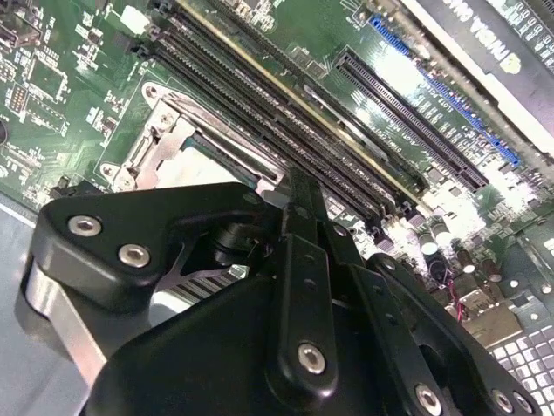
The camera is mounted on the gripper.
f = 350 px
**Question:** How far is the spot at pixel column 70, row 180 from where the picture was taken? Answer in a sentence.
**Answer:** The camera sees the spot at pixel column 70, row 180 at a depth of 20.1 centimeters.

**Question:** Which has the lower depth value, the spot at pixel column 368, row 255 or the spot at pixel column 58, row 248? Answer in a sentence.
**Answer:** Out of the spot at pixel column 368, row 255 and the spot at pixel column 58, row 248, closest to the camera is the spot at pixel column 58, row 248.

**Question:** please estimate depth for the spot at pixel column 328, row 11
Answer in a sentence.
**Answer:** The range from the camera to the spot at pixel column 328, row 11 is 13.8 centimeters.

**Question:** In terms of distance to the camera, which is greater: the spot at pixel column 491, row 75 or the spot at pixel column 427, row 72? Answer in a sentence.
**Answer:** Between the spot at pixel column 427, row 72 and the spot at pixel column 491, row 75, the one that lies farther from the camera is the spot at pixel column 427, row 72.

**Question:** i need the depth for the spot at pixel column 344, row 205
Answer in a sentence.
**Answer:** From where the picture was taken, the spot at pixel column 344, row 205 is about 18.1 centimeters away.

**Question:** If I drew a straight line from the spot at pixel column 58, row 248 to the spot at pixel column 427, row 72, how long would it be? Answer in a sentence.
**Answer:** Measured point to point, the spot at pixel column 58, row 248 and the spot at pixel column 427, row 72 are 14.4 centimeters apart.

